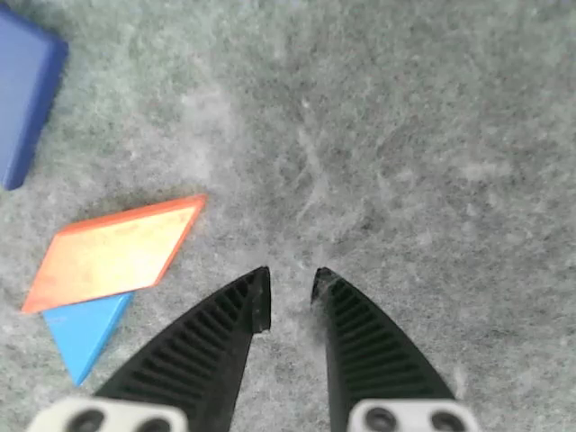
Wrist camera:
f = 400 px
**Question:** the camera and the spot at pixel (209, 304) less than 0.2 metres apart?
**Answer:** yes

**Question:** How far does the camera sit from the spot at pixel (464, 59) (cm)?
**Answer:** That's 11.5 centimetres.

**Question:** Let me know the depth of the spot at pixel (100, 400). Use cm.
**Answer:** The camera is 7.5 centimetres from the spot at pixel (100, 400).

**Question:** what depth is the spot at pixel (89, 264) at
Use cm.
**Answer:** Its depth is about 13.0 centimetres.

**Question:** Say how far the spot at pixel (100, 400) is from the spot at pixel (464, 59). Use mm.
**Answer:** Around 121 millimetres.

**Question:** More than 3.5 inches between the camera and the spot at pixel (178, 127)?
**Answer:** yes

